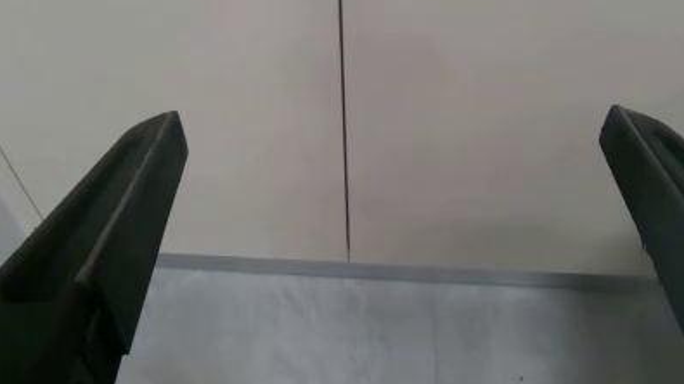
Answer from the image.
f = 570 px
What's the camera depth reading for the cabinet doors seen at (342, 40)?
506mm
What's the camera depth reading for the point at (598, 64)?
503mm
What's the camera depth reading for the point at (336, 151)?
613mm
What's the camera depth reading for the point at (19, 11)?
507mm
What's the camera depth reading for the point at (348, 149)?
610mm
What's the camera depth reading for the point at (444, 341)?
820mm
The point at (523, 83) from the point at (444, 341), distance?
433mm
Need depth of the point at (523, 83) from the camera.
526mm
